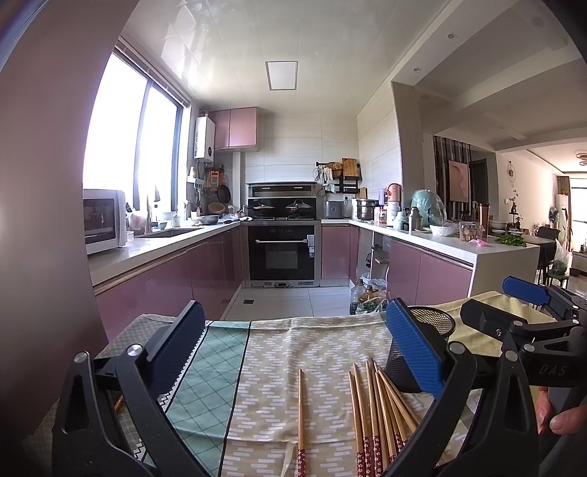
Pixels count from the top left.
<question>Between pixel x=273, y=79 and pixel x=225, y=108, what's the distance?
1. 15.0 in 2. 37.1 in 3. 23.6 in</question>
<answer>2.</answer>
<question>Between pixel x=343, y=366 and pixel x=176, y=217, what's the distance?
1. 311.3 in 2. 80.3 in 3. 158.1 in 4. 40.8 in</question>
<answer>2.</answer>
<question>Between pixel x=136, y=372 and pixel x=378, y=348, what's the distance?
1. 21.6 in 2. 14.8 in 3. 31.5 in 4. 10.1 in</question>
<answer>2.</answer>
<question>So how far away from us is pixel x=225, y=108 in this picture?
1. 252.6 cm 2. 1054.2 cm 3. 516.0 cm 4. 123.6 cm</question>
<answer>1.</answer>
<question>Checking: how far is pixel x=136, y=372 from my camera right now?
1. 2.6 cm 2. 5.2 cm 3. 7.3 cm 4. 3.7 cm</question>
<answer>2.</answer>
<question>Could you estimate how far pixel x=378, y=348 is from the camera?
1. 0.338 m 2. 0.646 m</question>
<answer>1.</answer>
